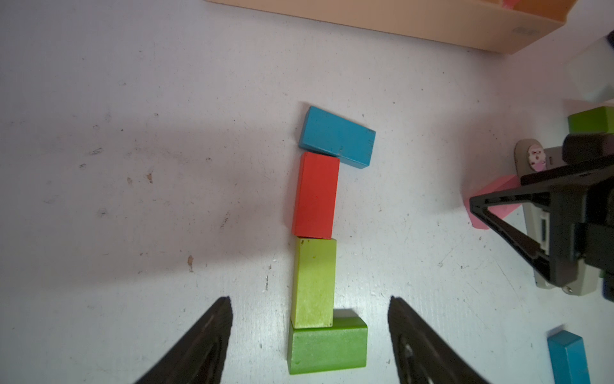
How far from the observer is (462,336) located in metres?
0.201

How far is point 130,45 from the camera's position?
148 millimetres

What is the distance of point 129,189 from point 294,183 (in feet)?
0.367

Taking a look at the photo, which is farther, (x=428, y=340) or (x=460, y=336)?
(x=460, y=336)

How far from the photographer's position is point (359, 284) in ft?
0.589

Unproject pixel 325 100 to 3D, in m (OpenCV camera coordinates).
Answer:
(0.015, -0.070, 0.182)

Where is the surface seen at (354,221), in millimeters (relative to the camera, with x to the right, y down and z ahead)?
(39, 26, 181)

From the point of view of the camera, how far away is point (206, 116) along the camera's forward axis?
0.517 ft

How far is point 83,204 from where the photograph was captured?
0.137 metres

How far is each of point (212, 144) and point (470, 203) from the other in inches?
9.13

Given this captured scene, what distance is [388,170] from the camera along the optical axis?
19.2 cm

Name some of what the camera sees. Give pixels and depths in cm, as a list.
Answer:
- red block (315, 196): 16.0 cm
- green block (327, 345): 15.7 cm
- lime block (314, 282): 15.6 cm
- blue block (337, 136): 16.8 cm

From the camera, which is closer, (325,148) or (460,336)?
(325,148)

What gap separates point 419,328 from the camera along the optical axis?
0.074 m

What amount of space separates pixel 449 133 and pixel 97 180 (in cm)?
29.1

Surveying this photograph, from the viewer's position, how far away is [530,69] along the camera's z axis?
9.80 inches

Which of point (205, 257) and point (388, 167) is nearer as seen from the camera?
point (205, 257)

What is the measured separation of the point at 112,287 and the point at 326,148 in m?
0.168
